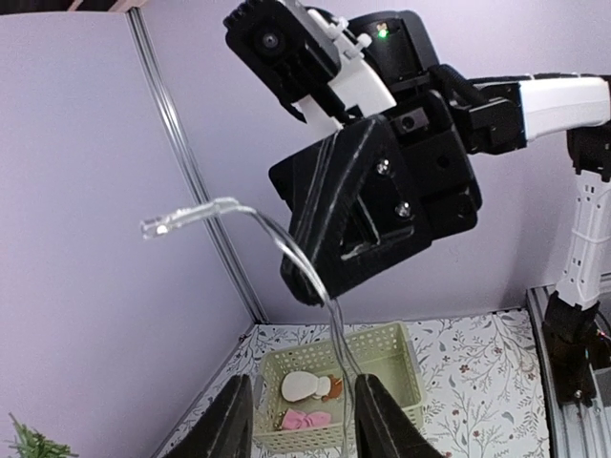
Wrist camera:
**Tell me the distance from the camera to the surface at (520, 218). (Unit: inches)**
22.1in

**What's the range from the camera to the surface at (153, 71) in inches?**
27.6in

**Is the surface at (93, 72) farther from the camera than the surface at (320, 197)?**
yes

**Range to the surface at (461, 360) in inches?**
20.9in

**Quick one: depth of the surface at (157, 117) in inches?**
28.6in

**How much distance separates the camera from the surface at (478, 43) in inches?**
18.1in

